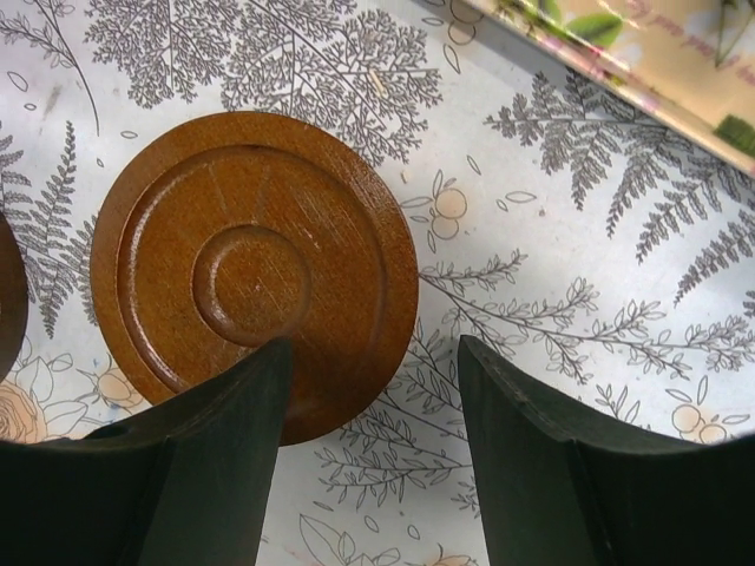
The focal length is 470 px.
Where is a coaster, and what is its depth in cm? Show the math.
Pixel: (248, 230)
Endpoints: (98, 222), (415, 321)
Size in the image = √((415 − 98)² + (321 − 222)²) = 332 px
Actual size ≈ 11.1 cm
Distance = focal length × actual size ÷ size in the image = 470 × 11.1 ÷ 332 = 15.7 cm
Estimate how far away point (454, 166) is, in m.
0.148
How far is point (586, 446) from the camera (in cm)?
6.3
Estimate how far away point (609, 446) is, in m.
0.065
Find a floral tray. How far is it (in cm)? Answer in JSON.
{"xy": [677, 58], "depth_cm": 13.3}
